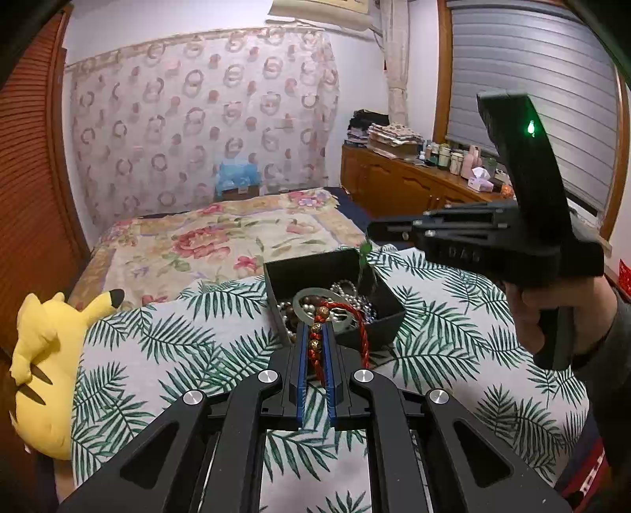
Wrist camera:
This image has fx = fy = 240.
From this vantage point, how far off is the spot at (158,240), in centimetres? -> 99 cm
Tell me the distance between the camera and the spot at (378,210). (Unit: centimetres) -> 188 cm
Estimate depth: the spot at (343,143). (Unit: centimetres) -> 208 cm
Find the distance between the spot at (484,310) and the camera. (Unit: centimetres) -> 32 cm
